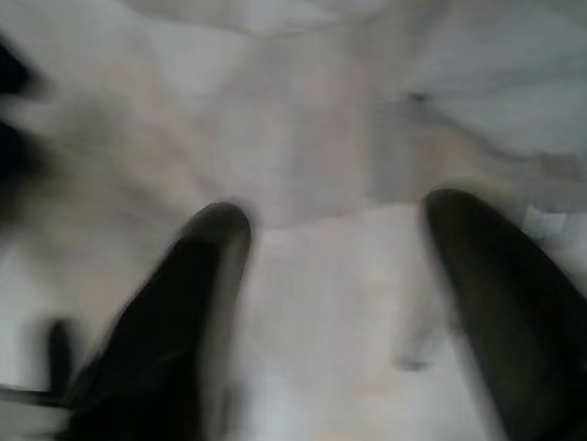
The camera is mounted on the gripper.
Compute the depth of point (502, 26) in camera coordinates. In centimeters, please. 82.4 centimeters
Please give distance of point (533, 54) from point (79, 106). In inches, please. 34.8 inches
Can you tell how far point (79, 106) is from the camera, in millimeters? 781 millimeters
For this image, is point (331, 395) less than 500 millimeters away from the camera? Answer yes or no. No
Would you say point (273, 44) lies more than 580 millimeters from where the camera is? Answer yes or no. Yes
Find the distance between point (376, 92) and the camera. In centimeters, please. 77.8 centimeters
